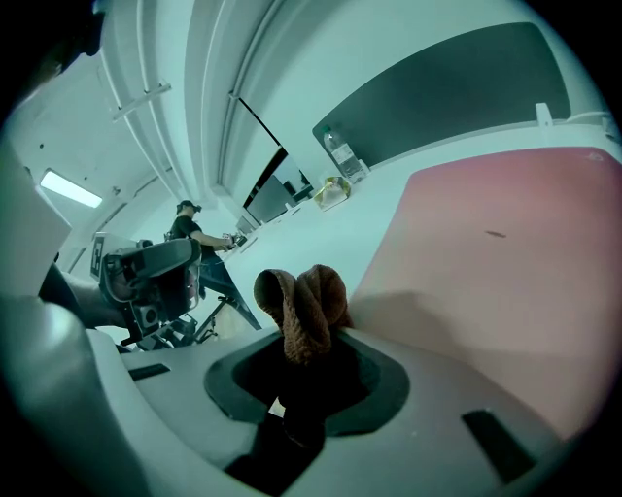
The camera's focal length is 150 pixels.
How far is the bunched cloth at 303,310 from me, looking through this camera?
86mm
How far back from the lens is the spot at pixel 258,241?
917mm
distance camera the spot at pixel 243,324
1819mm
